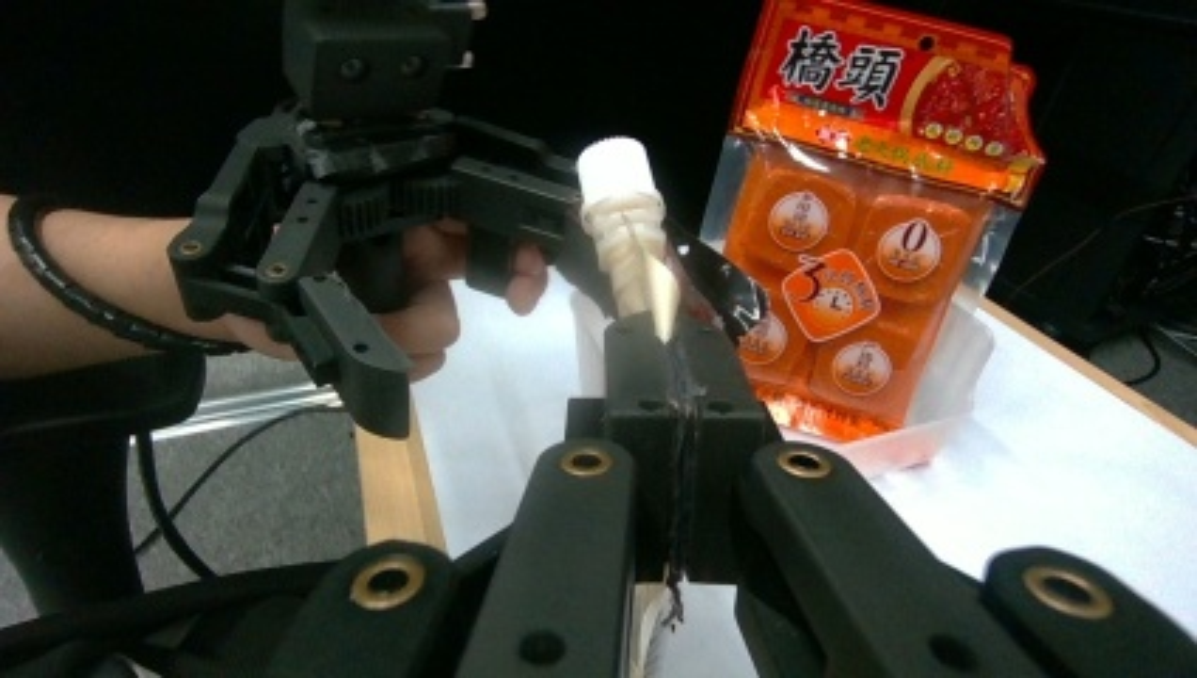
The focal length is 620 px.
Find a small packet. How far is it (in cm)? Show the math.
Position in the image: (882, 156)
Endpoints: (716, 185), (997, 259)
Span in pixels = √((997 - 716)² + (259 - 185)²) = 291 px
Actual span ≈ 17.6 cm
Depth = focal length × actual span / span in pixels = 620 × 17.6 / 291 = 37.5 cm
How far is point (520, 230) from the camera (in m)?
0.21
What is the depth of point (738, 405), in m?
0.08
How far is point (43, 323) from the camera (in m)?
0.31
